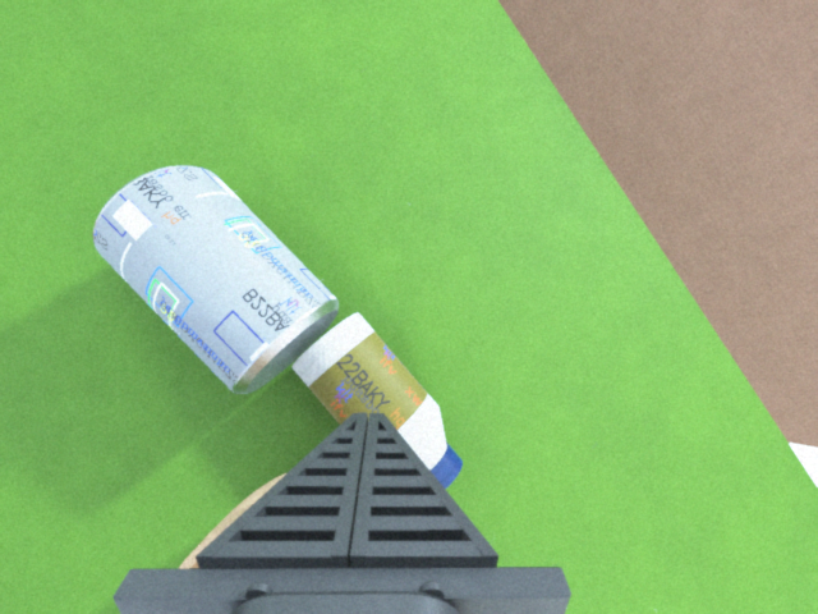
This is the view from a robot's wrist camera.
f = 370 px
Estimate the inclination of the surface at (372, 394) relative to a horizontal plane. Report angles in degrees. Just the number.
1
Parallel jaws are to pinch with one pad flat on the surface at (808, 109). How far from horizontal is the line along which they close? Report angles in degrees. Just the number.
0
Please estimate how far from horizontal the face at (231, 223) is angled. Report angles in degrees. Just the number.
41
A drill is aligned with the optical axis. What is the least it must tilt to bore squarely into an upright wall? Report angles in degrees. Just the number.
78
